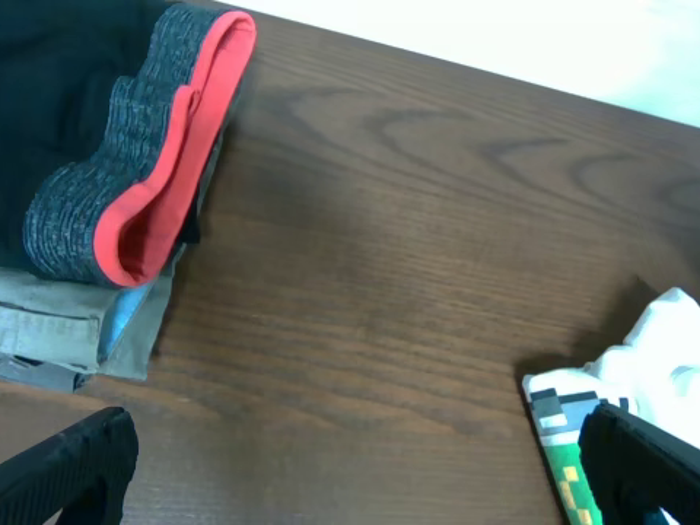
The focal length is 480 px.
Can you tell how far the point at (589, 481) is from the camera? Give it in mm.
93 mm

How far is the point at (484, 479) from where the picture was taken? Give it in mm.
328 mm

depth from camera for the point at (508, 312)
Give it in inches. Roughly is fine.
15 in

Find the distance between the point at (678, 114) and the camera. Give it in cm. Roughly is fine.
53 cm

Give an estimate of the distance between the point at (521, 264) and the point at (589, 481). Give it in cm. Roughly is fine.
33 cm

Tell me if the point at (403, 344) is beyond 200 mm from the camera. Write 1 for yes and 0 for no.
1

